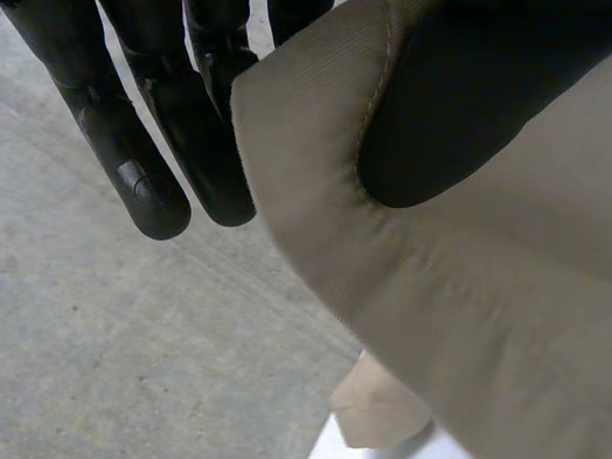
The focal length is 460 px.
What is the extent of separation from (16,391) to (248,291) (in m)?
0.270

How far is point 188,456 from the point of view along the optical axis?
1.630 feet

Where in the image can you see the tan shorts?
(493, 285)

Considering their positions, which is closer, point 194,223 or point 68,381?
point 68,381

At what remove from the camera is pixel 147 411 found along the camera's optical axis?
49.5 centimetres

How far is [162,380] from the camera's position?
509mm

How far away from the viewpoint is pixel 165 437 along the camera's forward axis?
1.621ft

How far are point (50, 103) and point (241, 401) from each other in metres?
0.432

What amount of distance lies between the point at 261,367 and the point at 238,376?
0.029 m

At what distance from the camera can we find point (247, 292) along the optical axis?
566 mm

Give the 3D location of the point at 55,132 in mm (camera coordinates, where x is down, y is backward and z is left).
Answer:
(-119, -544, 307)

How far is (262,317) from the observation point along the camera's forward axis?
1.848 feet

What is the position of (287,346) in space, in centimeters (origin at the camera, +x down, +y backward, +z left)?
(14.4, -56.4, 2.3)

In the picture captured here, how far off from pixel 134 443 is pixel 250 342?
0.165m

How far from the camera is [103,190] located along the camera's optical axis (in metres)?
0.544

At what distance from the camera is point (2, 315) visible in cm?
47.5
